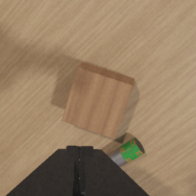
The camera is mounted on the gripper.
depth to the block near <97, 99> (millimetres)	203
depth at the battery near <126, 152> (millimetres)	221
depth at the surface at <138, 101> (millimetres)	223
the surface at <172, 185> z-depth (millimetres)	238
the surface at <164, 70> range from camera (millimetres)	214
